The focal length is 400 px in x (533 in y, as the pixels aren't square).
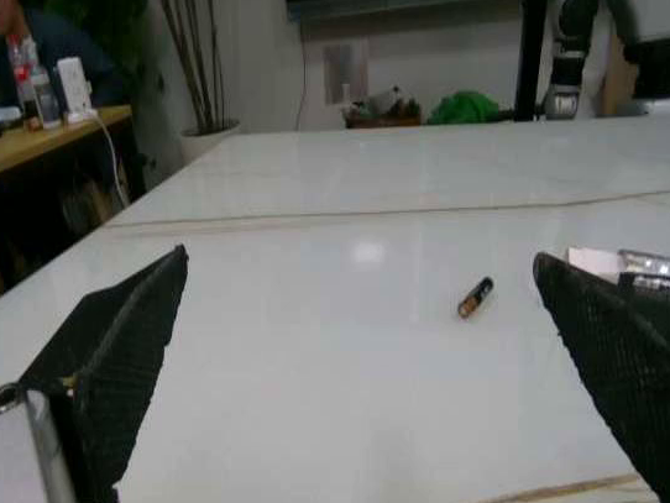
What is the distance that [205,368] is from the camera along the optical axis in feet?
0.925

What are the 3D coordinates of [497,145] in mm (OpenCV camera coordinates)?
(242, -118, 606)

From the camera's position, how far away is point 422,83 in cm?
219.1

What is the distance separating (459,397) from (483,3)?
2.125m

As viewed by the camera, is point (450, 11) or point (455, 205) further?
point (450, 11)

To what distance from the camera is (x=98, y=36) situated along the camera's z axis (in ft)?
6.898

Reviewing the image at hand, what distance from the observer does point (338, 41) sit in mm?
2214

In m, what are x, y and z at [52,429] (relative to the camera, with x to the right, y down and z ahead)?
(-0.048, 0.023, 0.065)

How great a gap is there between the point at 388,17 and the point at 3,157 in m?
1.760

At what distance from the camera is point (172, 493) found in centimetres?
20.8

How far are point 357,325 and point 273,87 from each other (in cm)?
224.5

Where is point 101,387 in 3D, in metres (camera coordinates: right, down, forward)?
(-0.044, 0.019, 0.073)

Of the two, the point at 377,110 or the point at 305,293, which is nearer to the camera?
the point at 305,293

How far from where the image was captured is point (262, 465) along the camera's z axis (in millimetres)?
217

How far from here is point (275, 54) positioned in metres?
2.314

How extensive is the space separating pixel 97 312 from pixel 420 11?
7.402 feet

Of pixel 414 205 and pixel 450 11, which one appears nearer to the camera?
pixel 414 205

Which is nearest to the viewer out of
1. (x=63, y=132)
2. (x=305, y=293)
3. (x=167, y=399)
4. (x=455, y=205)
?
(x=167, y=399)

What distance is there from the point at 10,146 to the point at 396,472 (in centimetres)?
143.1

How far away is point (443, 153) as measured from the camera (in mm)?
599

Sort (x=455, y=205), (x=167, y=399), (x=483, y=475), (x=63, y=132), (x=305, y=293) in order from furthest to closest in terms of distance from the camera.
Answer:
(x=63, y=132)
(x=455, y=205)
(x=305, y=293)
(x=167, y=399)
(x=483, y=475)

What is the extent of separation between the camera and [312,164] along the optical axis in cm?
62.2

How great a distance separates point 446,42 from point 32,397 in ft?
7.501
